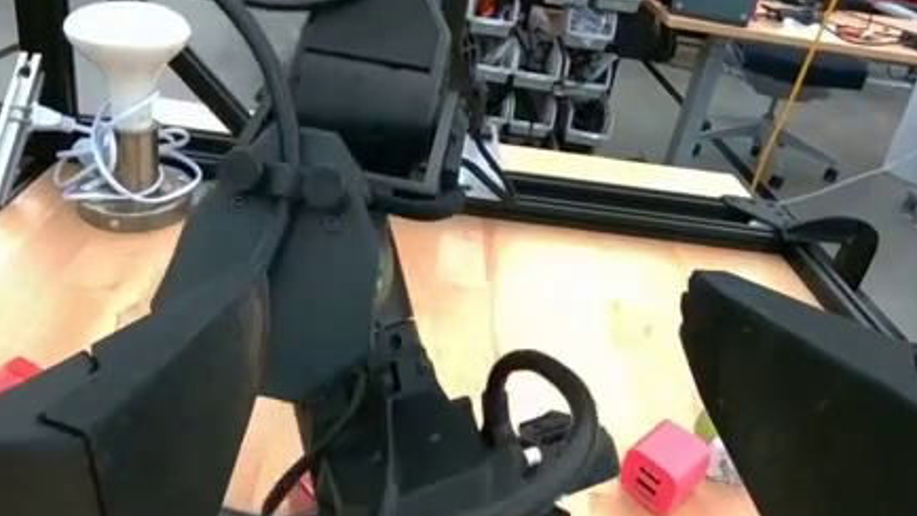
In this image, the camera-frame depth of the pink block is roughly 38 centimeters.
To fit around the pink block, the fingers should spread 4 centimeters.
